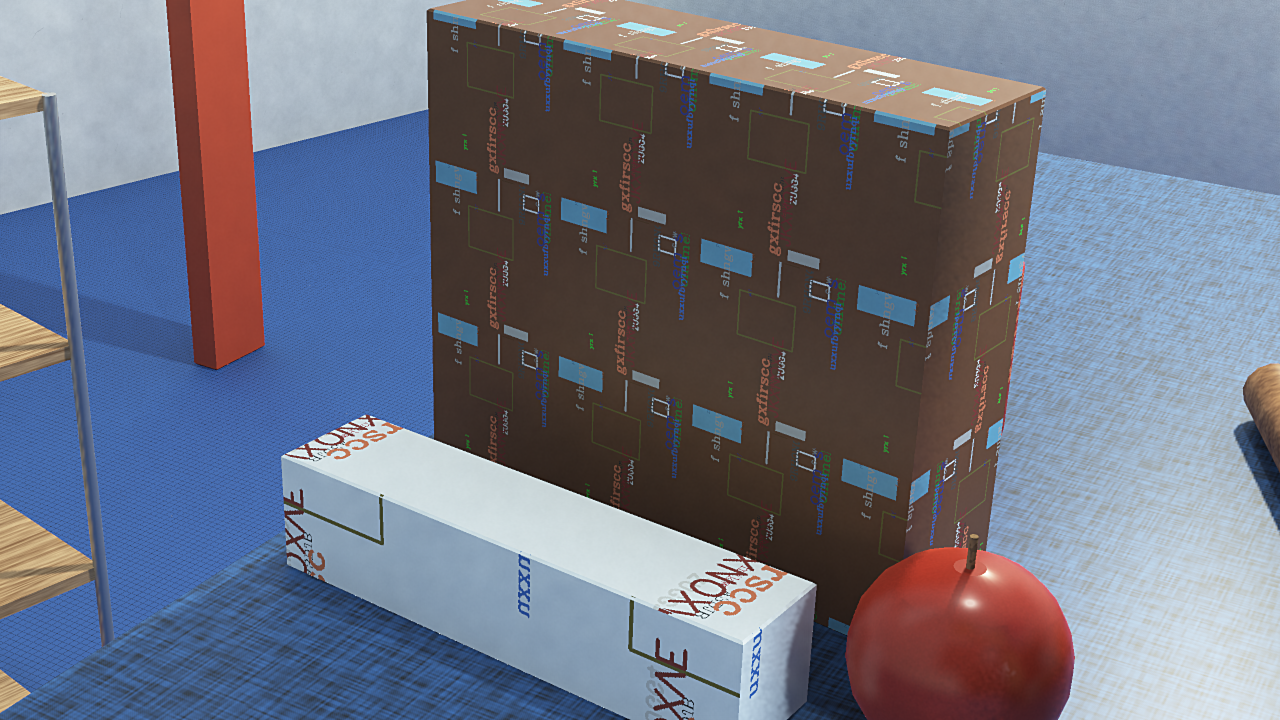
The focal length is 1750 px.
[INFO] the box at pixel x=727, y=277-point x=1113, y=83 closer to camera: the box at pixel x=727, y=277
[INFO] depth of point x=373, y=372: 2950mm
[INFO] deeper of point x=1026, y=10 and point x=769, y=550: point x=1026, y=10
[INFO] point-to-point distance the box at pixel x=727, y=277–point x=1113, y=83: 3456mm
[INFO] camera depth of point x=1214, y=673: 560mm
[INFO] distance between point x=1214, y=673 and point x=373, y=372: 2474mm
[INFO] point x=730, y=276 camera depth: 556mm
